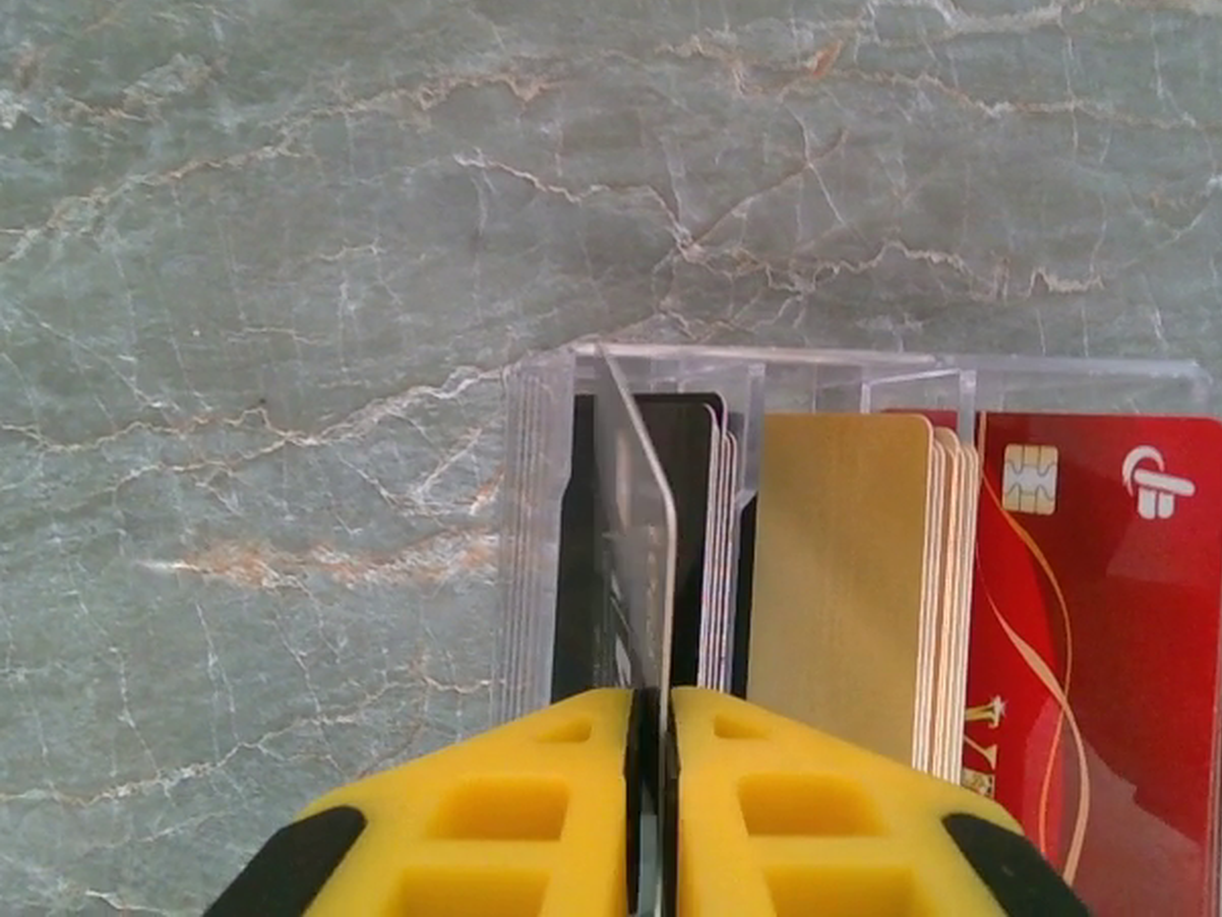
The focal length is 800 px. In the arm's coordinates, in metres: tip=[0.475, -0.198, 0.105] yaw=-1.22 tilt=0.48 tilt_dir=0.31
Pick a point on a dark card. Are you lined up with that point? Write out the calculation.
Dark card: pixel (576, 613)
Spot straight below the gripper: (648, 656)
Offset right in the picture ≈ -0.013 m
Offset up in the picture ≈ 0.004 m
Picture right, in the arm's axes = (cos(yaw), sin(yaw)) = (cos(-1.22), sin(-1.22)) = (0.344, -0.939)
Picture up, in the arm's axes = (-sin(yaw), cos(yaw)) = (0.939, 0.344)
Move = offset right × picture right + offset up × picture up = -0.013 × (0.344, -0.939) + 0.004 × (0.939, 0.344) = (-0.001, 0.014) m
New position = tip + move = (0.475, -0.198) + (-0.001, 0.014) = (0.474, -0.184) m
Distance to move = √((-0.001)² + 0.014²) = 0.014 m
Lined up (within 0.02 m)? 0.014 < 0.02, so yes
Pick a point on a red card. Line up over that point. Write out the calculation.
Red card: pixel (1109, 613)
Spot straight below the gripper: (648, 656)
Offset right in the picture ≈ 0.071 m
Offset up in the picture ≈ 0.007 m
Picture right, in the arm's axes = (cos(yaw), sin(yaw)) = (cos(-1.22), sin(-1.22)) = (0.344, -0.939)
Picture up, in the arm's axes = (-sin(yaw), cos(yaw)) = (0.939, 0.344)
Move = offset right × picture right + offset up × picture up = 0.071 × (0.344, -0.939) + 0.007 × (0.939, 0.344) = (0.031, -0.064) m
New position = tip + move = (0.475, -0.198) + (0.031, -0.064) = (0.506, -0.262) m
Distance to move = √(0.031² + (-0.064)²) = 0.071 m
Lined up before the move (within 0.02 m)? 0.071 ≥ 0.02, so no
